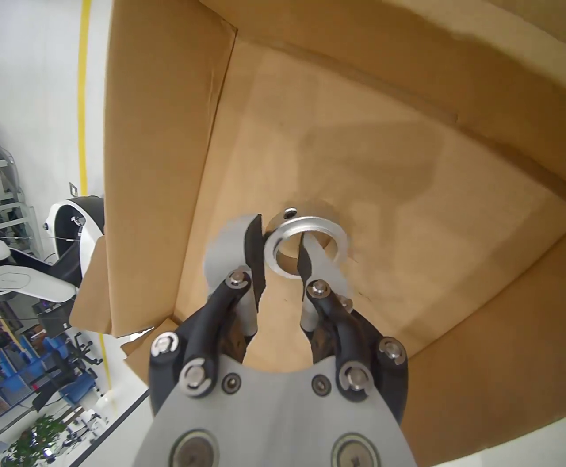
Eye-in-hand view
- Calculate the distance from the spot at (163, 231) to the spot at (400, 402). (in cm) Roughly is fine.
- 19 cm.
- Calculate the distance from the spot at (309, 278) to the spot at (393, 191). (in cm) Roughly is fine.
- 7 cm.
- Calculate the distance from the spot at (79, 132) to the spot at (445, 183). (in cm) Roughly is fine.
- 210 cm.
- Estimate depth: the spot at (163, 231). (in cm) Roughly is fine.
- 18 cm.
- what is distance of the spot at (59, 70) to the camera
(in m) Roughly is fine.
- 1.28 m.
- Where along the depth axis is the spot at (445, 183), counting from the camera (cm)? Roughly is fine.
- 10 cm.
